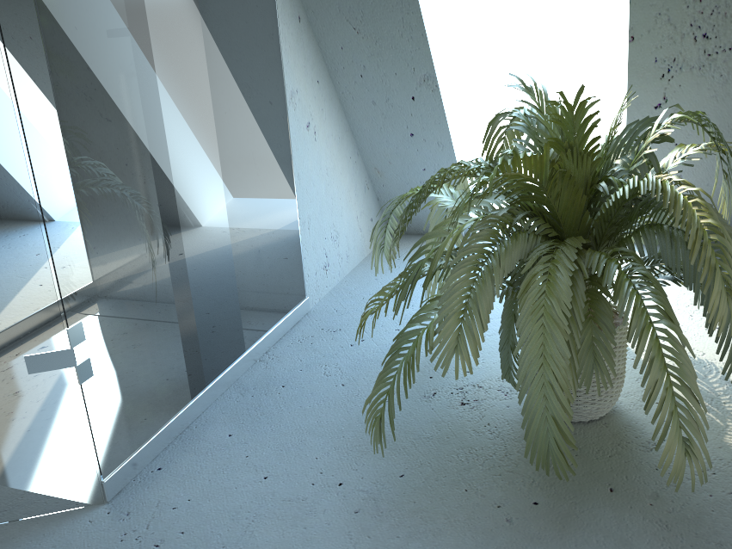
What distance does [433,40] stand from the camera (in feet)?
9.13

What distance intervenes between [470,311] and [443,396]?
613 millimetres

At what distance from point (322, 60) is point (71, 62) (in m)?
1.39

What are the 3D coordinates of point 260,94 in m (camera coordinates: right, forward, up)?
(-0.34, 2.46, 0.58)

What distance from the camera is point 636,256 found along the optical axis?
5.66 ft

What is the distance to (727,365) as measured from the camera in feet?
5.39

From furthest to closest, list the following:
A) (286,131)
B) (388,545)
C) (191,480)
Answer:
(286,131)
(191,480)
(388,545)

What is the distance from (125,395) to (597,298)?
1169 millimetres

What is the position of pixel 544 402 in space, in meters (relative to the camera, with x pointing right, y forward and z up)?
(0.38, 1.63, -0.27)

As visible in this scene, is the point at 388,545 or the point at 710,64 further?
the point at 710,64

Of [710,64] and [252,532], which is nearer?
[252,532]

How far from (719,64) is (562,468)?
1.58 meters

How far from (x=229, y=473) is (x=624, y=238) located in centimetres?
112

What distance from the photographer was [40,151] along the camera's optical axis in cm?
157

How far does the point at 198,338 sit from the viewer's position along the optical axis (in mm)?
2185

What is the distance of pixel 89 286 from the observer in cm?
174

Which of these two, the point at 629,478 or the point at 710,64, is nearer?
the point at 629,478

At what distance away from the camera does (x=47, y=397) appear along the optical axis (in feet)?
5.61

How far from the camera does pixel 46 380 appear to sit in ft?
5.56

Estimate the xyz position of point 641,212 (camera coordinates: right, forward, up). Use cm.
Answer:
(63, 177, 14)

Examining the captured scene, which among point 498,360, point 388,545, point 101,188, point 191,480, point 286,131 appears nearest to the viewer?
point 388,545

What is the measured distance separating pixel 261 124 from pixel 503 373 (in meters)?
1.15

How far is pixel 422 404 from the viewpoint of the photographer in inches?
86.3
